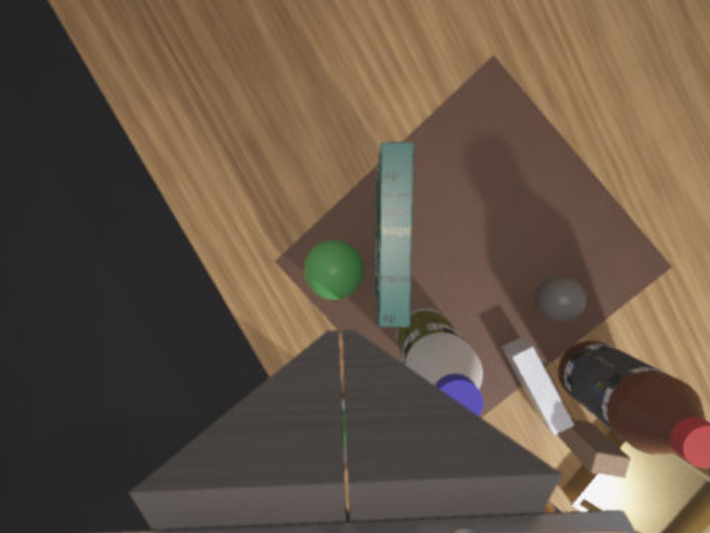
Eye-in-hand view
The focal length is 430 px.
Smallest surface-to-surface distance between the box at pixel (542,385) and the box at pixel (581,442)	0.3 inches
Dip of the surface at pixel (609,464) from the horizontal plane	0 deg
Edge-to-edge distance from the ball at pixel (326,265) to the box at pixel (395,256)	0.5 inches
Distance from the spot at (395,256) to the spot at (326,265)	4.6 inches
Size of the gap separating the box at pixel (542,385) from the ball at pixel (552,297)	1.2 inches
